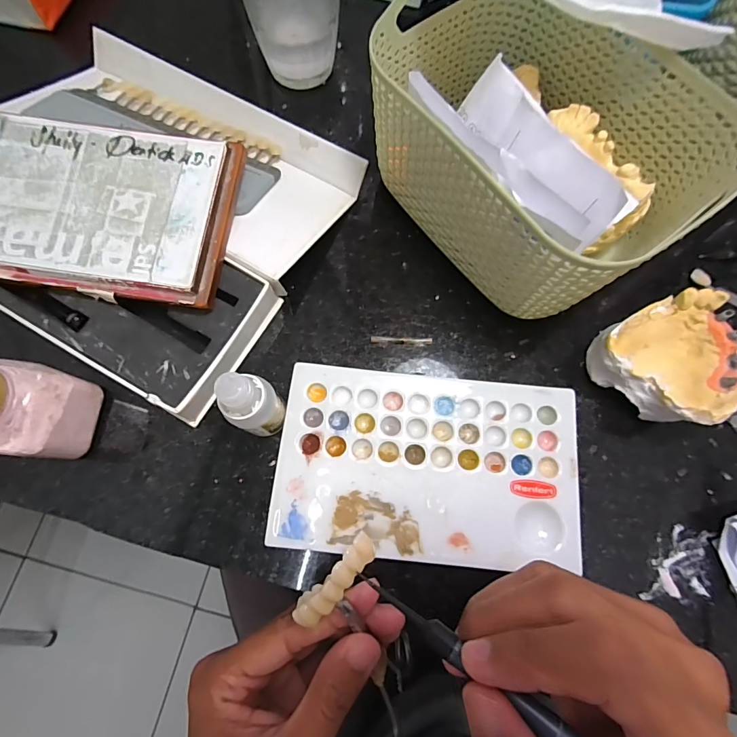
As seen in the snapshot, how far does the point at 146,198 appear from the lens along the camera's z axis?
211 mm

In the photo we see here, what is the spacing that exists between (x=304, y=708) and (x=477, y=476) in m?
0.124

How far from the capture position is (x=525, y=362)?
23.5 cm

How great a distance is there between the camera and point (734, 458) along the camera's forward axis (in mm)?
220

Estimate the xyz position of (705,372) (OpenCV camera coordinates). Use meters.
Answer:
(0.165, 0.002, 0.197)

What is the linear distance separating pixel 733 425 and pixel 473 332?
0.153 m

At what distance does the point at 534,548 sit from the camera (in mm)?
196

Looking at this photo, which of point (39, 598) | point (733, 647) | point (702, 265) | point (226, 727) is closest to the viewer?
point (226, 727)

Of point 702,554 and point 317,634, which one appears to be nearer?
point 317,634

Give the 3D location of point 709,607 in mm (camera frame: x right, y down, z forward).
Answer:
(170, 119, 201)

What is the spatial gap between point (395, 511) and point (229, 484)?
0.293 ft

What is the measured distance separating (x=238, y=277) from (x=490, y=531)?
0.617 ft

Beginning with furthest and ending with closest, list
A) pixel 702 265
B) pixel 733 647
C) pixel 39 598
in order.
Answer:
1. pixel 39 598
2. pixel 702 265
3. pixel 733 647

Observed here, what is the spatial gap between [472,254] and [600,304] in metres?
0.091

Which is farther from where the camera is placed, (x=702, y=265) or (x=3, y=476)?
(x=702, y=265)

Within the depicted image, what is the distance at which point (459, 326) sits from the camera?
0.240 metres

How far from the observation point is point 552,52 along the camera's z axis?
0.227 meters

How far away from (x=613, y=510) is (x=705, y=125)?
194 mm

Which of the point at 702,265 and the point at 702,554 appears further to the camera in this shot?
the point at 702,265

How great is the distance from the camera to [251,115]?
10.28 inches

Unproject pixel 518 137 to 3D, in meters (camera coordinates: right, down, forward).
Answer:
(0.069, -0.107, 0.186)

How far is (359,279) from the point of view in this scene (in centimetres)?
24.7

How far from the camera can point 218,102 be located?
0.859 feet
